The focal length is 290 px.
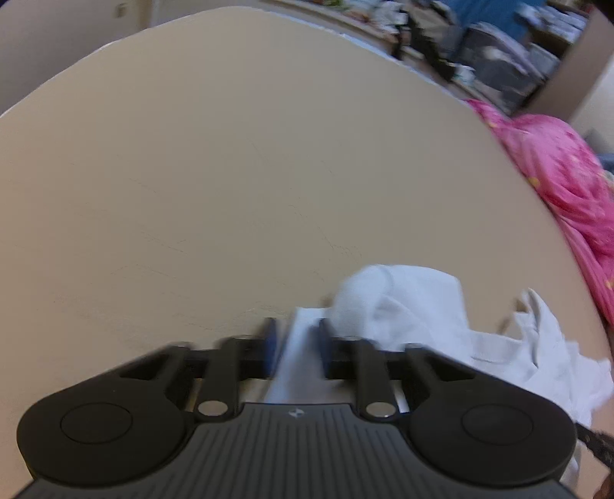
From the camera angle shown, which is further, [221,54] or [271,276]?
[221,54]

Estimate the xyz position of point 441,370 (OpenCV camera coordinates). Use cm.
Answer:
(4.6, 3.7, 7.9)

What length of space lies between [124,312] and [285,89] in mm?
389

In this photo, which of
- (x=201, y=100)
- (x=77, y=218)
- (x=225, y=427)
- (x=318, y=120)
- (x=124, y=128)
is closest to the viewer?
(x=225, y=427)

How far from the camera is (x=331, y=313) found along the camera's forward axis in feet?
0.542

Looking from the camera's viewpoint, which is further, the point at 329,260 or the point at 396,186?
the point at 396,186

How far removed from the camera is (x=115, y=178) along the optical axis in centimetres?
20.0

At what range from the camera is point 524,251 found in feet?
1.334

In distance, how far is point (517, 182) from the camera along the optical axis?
0.675 m

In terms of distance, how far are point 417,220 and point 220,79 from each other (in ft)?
1.104

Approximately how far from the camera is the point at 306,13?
121.4 cm

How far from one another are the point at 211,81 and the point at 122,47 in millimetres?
252

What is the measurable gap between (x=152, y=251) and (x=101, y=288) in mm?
45

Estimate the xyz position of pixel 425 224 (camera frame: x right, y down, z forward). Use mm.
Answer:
(149, -37, 310)

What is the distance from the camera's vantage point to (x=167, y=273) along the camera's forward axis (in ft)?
0.575

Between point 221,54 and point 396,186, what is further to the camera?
point 221,54

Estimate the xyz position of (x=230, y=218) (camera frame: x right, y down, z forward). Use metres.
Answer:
(-0.053, -0.029, 0.218)

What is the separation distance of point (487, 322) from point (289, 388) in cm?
24.6

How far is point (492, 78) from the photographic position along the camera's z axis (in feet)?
4.313

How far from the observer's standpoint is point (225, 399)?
64 millimetres

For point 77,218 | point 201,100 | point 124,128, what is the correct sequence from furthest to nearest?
point 201,100 → point 124,128 → point 77,218

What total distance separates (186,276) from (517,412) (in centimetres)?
18.6

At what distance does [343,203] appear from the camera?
0.906ft
